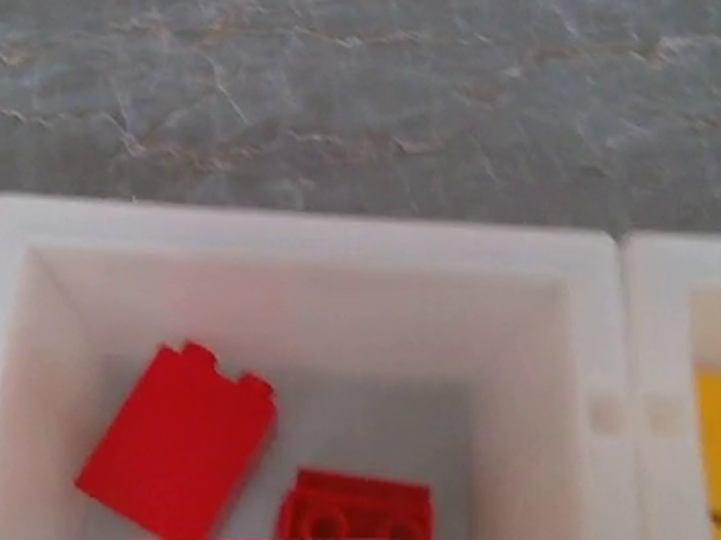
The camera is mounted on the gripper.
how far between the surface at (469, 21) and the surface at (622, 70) 5.1cm.
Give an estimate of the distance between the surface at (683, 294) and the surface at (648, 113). 12.7cm.
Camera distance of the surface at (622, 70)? 26.9cm.
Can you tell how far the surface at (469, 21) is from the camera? 27.1cm.
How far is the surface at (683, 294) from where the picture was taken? 15.2cm.
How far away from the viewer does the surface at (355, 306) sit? 16.5cm.
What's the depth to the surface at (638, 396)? 14.3cm.
